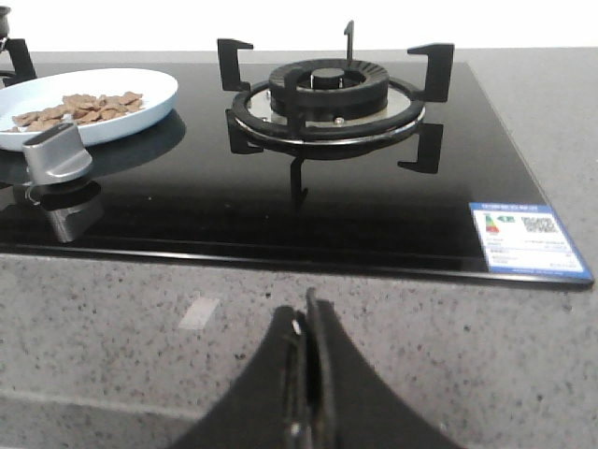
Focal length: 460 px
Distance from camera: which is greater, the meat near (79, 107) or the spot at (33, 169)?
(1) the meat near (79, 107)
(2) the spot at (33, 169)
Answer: 1
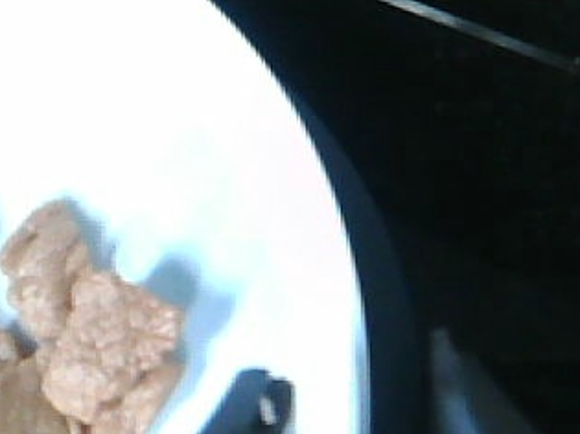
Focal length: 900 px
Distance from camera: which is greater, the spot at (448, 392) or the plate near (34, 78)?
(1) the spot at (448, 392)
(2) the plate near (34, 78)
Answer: 2
